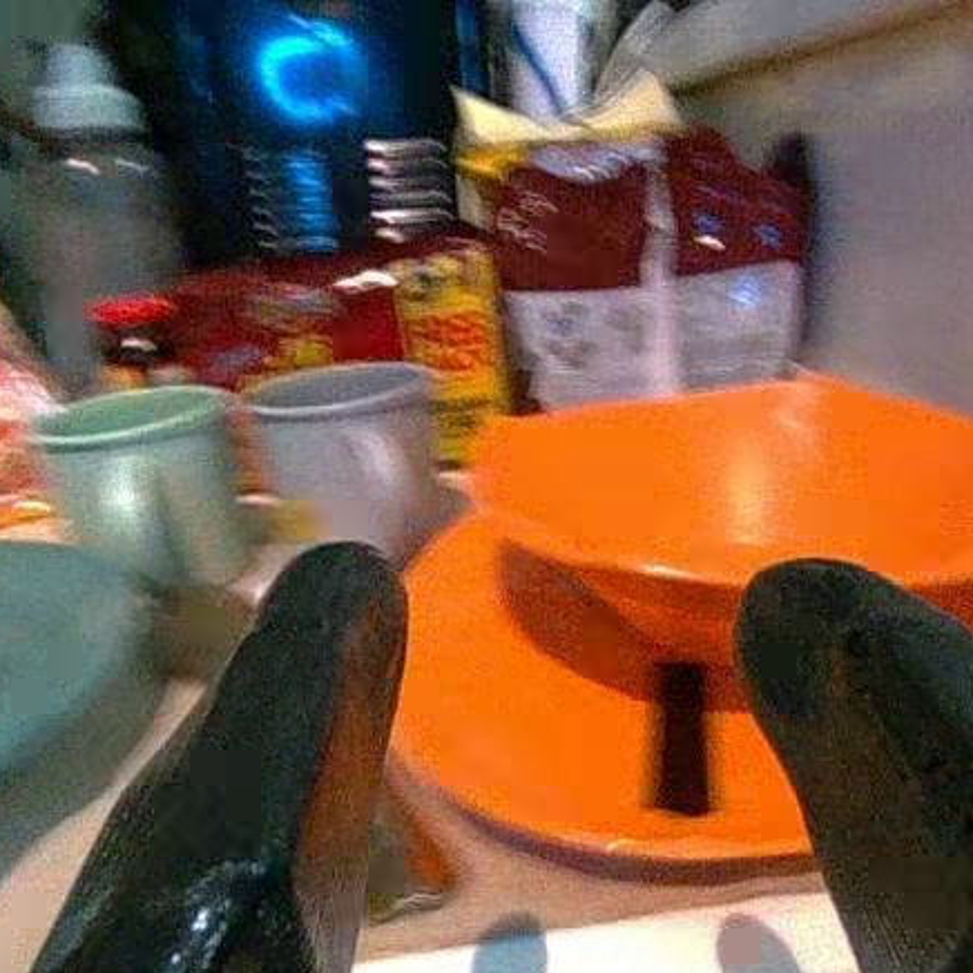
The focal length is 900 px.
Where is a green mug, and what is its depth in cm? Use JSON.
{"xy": [143, 480], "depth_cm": 34.8}
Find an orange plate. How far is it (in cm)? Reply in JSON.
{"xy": [534, 737], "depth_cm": 25.8}
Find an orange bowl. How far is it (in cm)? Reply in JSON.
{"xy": [782, 503], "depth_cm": 35.2}
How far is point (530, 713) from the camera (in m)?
0.270
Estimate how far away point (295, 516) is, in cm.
37.7
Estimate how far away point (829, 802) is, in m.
0.086
